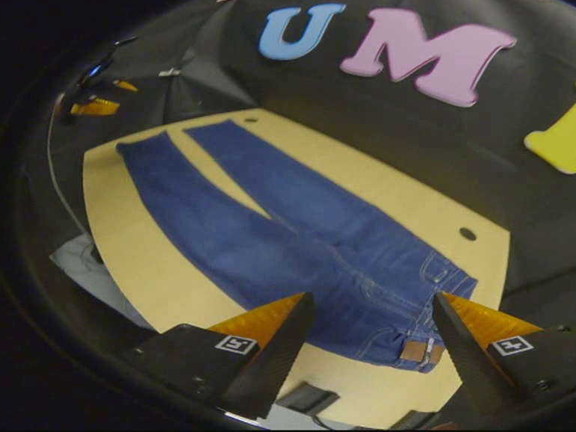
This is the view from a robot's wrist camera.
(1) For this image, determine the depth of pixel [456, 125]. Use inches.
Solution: Approximately 14.1 inches
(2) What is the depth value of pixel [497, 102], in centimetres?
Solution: Approximately 23.9 centimetres
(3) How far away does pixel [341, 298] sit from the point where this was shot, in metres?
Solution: Approximately 0.292 metres
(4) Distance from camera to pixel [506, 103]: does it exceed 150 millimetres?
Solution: Yes
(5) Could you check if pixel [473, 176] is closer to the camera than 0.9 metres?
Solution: Yes
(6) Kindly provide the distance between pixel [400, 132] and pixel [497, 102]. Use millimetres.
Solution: Approximately 278 millimetres
